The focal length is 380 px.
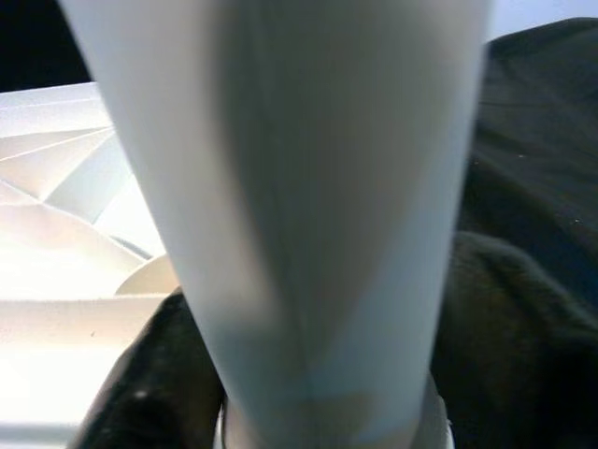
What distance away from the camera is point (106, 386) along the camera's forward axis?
2.37 inches

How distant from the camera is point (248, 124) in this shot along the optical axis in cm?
4.8

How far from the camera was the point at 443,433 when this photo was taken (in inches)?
2.48

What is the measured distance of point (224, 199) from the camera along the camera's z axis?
0.171 ft

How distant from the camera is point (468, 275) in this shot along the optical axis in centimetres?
6.8

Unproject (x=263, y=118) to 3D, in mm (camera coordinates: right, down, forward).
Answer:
(-5, -13, 48)

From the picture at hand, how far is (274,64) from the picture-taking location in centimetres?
4.6

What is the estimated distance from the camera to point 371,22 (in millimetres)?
51

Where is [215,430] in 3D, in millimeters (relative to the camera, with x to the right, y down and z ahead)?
(-14, 35, 62)

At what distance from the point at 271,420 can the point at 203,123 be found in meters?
0.05

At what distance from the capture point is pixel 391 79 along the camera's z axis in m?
0.07

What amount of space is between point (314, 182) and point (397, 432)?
43 millimetres

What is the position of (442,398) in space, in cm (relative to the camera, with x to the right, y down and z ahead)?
(2.5, 3.1, 6.5)

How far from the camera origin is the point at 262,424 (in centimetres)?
6.1
